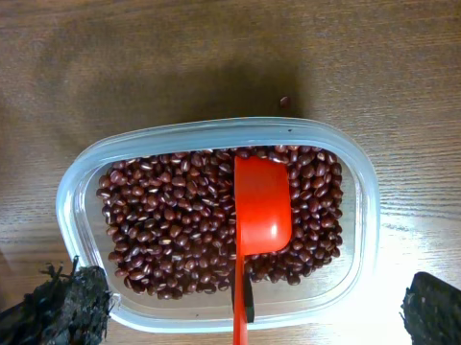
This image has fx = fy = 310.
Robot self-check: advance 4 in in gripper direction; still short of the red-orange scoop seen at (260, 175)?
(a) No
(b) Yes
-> (a)
